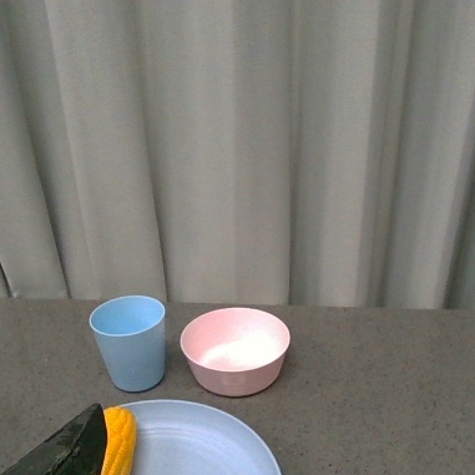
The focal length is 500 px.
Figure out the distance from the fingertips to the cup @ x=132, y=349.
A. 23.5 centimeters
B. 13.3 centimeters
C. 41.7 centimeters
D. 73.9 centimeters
C.
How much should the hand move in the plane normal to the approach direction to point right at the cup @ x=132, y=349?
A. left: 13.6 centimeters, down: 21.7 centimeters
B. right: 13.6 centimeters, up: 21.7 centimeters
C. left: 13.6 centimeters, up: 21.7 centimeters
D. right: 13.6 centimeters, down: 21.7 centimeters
A.
